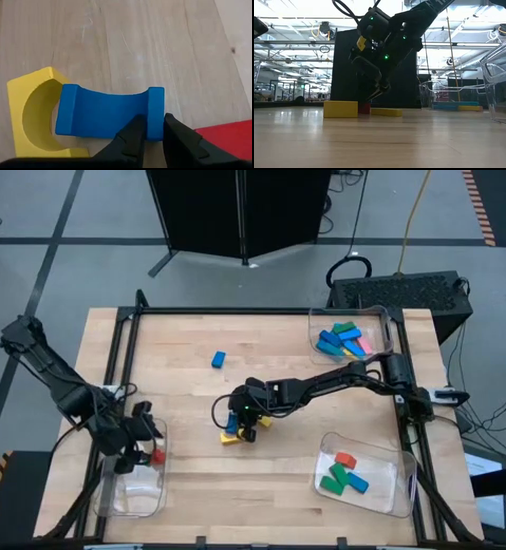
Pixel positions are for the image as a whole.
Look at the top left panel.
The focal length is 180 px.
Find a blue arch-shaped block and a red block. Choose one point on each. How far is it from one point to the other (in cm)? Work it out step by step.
Blue arch-shaped block: pixel (107, 114), depth ~ 11.6 cm
Red block: pixel (242, 138), depth ~ 11.4 cm
Gap across the image ~ 8.8 cm
Depth gap = 11.6 - 11.4 = 0.2 cm
Straight-line distance = sqrt(gap across the image**2 + depth gap**2) = sqrt(8.8**2 + 0.2**2) = 8.8 cm
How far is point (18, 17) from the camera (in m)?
0.16
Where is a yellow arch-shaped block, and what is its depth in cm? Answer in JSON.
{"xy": [33, 116], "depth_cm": 11.0}
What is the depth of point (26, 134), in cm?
9.9
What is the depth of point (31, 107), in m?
0.11
